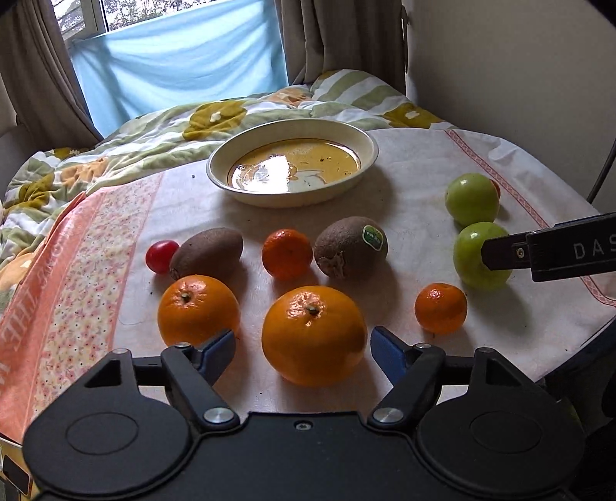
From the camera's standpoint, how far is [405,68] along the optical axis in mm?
1152

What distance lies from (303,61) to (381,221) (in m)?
1.245

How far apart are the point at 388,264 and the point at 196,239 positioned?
0.158 metres

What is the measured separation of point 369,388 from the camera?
16.5 cm

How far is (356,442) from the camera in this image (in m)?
0.053

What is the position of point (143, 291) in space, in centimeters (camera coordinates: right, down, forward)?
(-14.8, 2.3, 23.5)

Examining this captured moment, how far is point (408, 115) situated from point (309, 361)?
3.133 feet

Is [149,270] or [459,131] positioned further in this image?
[459,131]

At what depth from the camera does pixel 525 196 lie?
0.914 feet

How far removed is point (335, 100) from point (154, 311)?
1.106 m

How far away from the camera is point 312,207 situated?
28.8 cm

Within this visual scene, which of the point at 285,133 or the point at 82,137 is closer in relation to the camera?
the point at 285,133

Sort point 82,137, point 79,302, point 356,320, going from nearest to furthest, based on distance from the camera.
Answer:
1. point 356,320
2. point 79,302
3. point 82,137

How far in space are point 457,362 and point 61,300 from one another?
0.362 metres

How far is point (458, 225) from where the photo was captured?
0.832 feet

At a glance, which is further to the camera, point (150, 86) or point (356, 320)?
point (150, 86)

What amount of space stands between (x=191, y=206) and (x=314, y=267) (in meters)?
0.176

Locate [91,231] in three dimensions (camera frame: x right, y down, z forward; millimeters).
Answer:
(-292, -50, 316)

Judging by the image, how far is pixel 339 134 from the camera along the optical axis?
0.360 m

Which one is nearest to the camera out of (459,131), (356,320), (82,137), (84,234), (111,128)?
(356,320)

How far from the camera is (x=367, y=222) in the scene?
0.689ft

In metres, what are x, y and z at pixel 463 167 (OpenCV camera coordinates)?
(0.217, -0.136, 0.328)

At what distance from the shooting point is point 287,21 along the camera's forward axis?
0.931 metres
